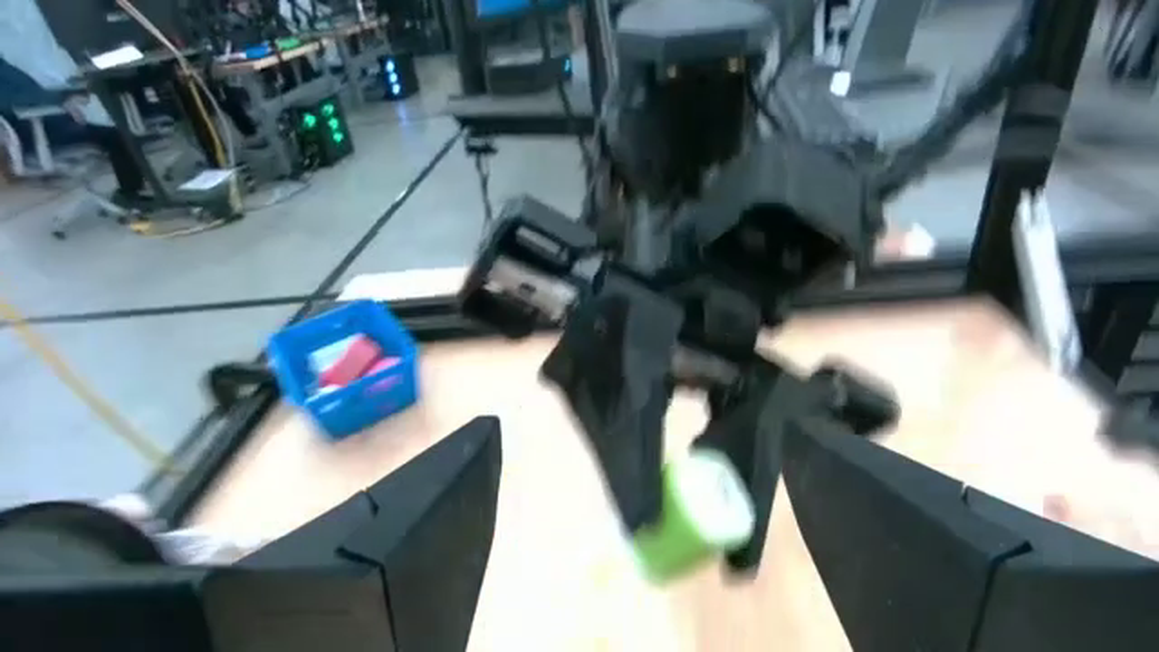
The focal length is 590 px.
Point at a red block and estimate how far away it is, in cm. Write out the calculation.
Position in the image: (348, 370)
Endpoints: (333, 382), (374, 341)
Span in the image = √((374 − 333)² + (382 − 341)²) = 58 px
Physical span ≈ 5.2 cm
Depth = focal length × physical span ÷ span in the image = 590 × 5.2 ÷ 58 = 52.9 cm
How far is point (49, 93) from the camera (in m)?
3.512
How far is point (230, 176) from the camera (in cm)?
388.3
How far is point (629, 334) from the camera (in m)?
0.196
